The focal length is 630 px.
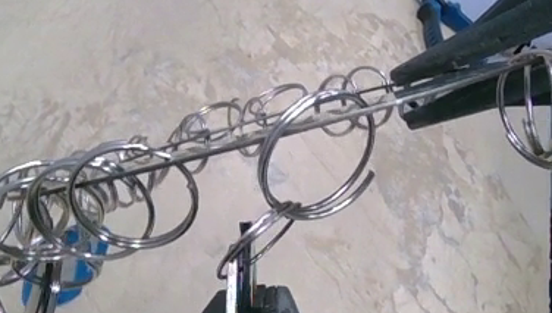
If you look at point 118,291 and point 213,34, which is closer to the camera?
point 118,291

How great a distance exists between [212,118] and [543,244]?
30.3 centimetres

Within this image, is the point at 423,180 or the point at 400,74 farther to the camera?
the point at 423,180

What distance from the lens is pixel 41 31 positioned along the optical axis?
0.435 meters

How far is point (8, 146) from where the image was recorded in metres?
0.368

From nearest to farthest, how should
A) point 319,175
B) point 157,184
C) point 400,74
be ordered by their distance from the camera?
point 400,74
point 157,184
point 319,175

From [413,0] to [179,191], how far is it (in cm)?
40.6

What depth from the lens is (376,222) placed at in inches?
18.11

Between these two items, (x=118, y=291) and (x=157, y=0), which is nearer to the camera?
(x=118, y=291)

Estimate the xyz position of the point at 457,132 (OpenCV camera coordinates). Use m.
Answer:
(0.165, -0.021, 0.574)

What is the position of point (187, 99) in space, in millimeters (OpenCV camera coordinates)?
(-63, -40, 454)

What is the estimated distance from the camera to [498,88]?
148mm

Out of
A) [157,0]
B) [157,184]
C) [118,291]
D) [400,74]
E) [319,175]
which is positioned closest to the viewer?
[400,74]

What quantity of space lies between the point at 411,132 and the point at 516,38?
403 millimetres

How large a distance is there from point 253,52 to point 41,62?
0.169 metres

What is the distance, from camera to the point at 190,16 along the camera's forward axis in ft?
1.677

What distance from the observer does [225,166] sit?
1.413ft

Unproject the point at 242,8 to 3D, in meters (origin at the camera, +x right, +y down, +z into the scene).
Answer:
(-0.028, -0.126, 0.549)

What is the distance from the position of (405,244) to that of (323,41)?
20.8 centimetres

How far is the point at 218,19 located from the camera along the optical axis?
525mm

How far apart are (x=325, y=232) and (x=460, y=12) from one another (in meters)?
0.361

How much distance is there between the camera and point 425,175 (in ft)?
1.694

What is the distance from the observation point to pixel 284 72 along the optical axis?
518mm
